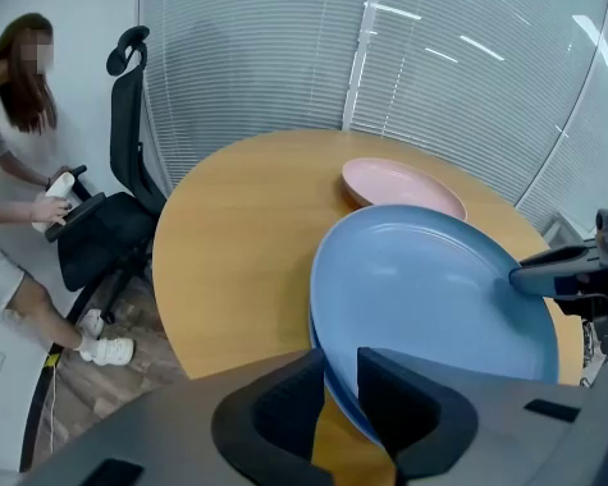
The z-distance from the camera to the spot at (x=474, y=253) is 17.3 cm.
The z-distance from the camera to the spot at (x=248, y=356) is 15.0 cm.
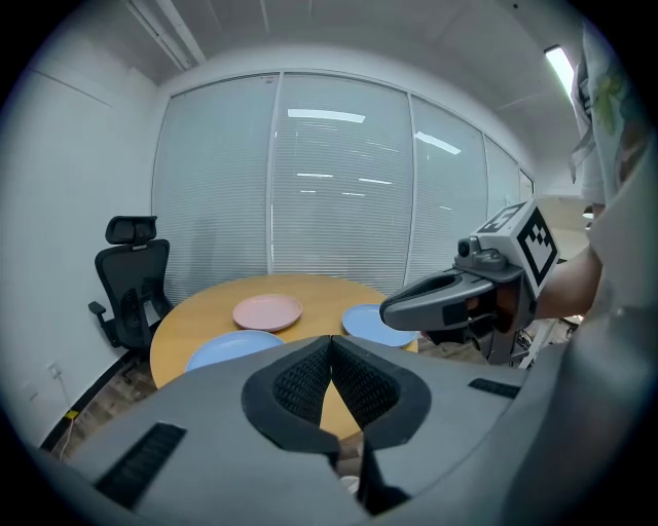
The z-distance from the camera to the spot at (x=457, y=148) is 115.8 cm.
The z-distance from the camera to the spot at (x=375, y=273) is 127.4 cm.
